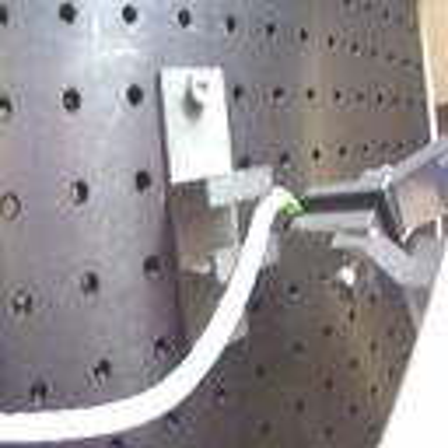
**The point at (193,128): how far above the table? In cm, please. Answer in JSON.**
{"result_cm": 0.0}

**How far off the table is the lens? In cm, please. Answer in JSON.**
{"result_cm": 12.5}

